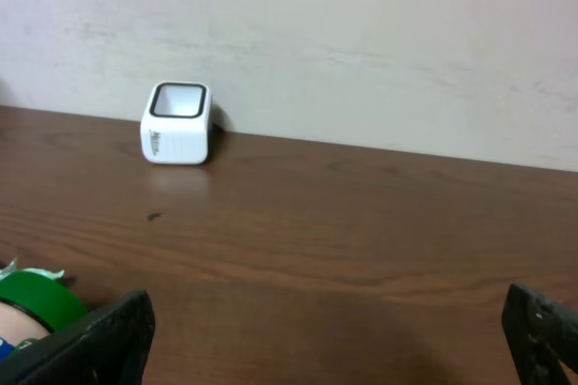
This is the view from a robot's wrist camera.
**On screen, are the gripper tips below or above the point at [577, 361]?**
above

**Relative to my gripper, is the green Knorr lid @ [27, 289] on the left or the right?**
left

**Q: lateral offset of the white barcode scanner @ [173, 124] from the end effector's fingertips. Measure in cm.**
20.3 centimetres left

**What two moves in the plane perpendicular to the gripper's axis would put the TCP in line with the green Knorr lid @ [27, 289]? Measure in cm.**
18.4 centimetres left, 7.3 centimetres down

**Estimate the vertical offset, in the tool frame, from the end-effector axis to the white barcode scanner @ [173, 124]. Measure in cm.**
4.1 centimetres down

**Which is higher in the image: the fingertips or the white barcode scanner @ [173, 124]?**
the white barcode scanner @ [173, 124]

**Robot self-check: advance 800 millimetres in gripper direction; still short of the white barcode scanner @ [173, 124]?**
no

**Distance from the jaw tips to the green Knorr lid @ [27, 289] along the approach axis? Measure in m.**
0.096 metres

